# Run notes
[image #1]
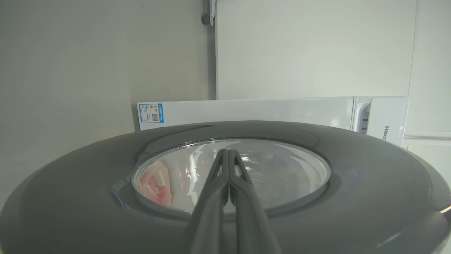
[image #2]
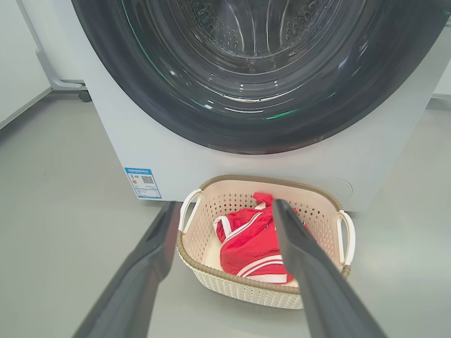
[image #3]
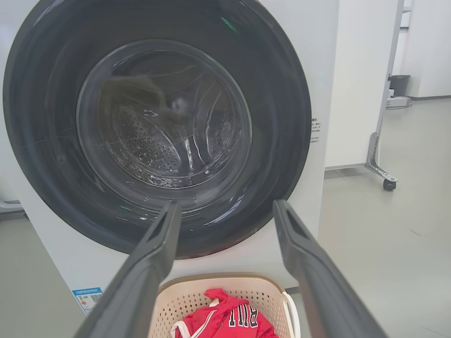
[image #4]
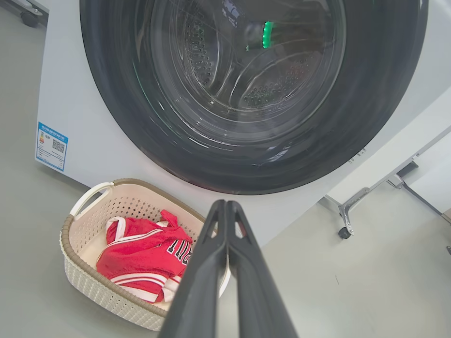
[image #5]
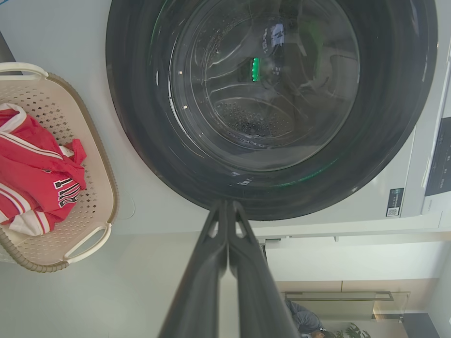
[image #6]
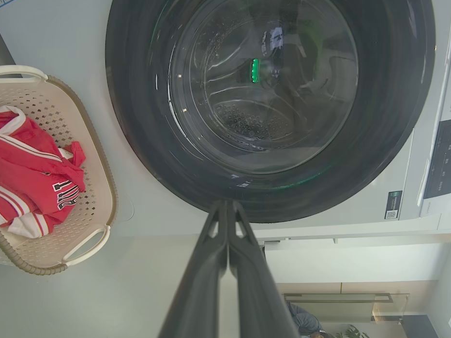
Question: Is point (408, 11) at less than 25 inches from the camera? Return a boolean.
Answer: true

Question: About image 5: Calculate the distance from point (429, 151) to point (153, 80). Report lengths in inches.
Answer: about 19.6 inches

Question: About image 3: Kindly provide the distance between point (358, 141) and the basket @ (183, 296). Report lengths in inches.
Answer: about 40.0 inches

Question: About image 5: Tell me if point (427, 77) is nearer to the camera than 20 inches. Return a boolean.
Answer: true

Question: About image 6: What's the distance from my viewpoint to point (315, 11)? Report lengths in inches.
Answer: about 14.9 inches

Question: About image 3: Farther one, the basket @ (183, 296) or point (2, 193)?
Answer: point (2, 193)

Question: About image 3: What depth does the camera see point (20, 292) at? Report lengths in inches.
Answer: about 22.9 inches

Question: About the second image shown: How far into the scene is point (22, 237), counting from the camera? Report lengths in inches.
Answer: about 18.9 inches

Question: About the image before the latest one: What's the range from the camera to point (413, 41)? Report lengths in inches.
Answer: about 11.4 inches

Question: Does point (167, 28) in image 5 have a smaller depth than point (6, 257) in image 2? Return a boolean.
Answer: true

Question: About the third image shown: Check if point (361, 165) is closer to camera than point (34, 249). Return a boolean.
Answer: false

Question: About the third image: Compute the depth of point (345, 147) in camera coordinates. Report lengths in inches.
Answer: about 44.0 inches

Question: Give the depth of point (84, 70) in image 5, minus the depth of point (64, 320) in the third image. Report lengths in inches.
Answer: -5.1 inches

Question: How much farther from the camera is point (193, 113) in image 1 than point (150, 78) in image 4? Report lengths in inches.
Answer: 5.3 inches

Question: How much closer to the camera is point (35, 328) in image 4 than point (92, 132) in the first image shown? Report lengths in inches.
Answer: 6.0 inches

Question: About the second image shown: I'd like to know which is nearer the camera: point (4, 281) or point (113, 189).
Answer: point (4, 281)

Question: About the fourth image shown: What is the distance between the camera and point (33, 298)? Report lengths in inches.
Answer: about 14.1 inches

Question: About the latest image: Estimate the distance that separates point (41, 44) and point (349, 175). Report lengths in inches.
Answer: about 21.6 inches

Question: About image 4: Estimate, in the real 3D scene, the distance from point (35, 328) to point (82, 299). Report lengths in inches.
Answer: about 3.1 inches

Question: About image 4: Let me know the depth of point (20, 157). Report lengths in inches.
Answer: about 19.2 inches

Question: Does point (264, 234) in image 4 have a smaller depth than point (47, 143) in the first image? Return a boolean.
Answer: false

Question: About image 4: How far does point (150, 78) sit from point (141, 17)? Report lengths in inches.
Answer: about 3.4 inches

